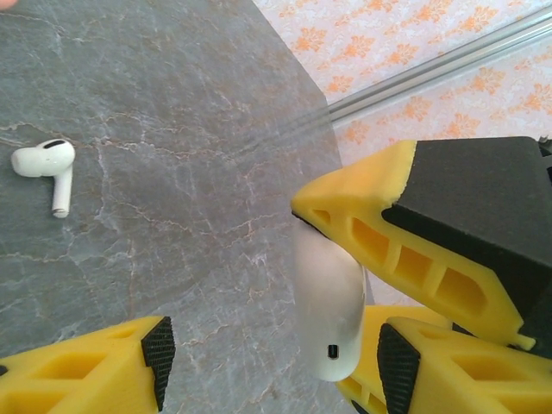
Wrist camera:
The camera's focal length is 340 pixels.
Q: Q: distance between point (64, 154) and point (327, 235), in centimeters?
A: Just about 11.7 cm.
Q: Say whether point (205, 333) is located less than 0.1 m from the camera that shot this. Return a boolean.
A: False
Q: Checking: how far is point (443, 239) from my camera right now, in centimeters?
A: Close to 7.1 cm.
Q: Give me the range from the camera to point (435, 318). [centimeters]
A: It's roughly 13.9 cm from the lens.
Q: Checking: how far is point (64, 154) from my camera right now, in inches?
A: It's about 5.6 in away.
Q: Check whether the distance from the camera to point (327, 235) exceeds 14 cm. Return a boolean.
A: False
